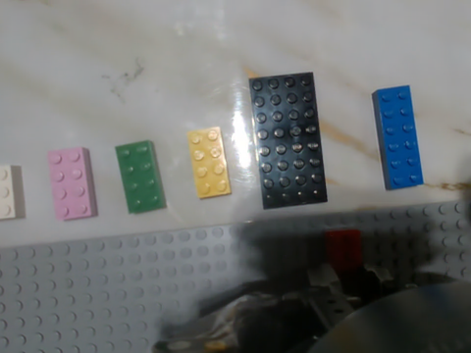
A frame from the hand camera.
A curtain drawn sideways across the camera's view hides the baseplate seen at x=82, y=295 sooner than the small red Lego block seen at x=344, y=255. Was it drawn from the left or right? Left.
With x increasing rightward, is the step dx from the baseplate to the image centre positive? Yes.
